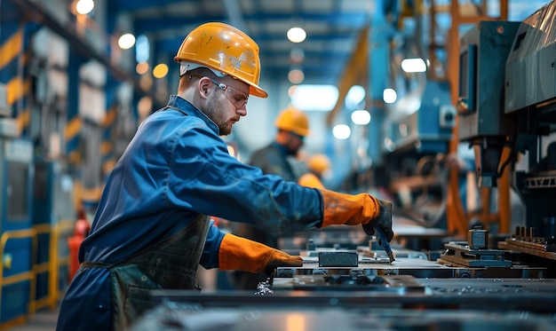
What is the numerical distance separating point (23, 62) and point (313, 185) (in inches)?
171

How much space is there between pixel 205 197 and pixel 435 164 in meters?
5.43

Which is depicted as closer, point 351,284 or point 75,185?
point 351,284

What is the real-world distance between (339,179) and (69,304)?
63.5 feet

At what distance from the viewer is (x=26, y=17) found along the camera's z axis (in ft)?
24.3

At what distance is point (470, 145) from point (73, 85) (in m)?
7.42

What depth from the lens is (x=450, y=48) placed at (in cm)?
602

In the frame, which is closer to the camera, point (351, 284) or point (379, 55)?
point (351, 284)

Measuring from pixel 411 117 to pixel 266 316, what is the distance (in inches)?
208

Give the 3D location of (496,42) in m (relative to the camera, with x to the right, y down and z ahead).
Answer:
(0.94, -0.53, 2.96)

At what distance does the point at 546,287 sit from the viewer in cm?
204

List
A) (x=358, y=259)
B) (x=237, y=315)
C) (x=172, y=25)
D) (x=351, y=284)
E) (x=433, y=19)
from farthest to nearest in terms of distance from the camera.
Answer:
(x=172, y=25) > (x=433, y=19) > (x=358, y=259) > (x=351, y=284) > (x=237, y=315)

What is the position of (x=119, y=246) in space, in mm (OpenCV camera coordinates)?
(-529, 270, 2285)

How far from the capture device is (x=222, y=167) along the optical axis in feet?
6.84

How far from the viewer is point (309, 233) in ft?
18.8

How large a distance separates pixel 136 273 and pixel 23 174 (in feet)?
16.2

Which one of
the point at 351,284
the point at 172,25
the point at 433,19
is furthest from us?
the point at 172,25

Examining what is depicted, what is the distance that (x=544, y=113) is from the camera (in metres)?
2.68

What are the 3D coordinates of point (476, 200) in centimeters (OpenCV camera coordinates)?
(208, 36, 717)

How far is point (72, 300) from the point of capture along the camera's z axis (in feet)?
7.59

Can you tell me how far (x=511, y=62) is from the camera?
2.83 m

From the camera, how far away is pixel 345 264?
2.42m

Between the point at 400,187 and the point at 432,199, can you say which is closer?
the point at 432,199
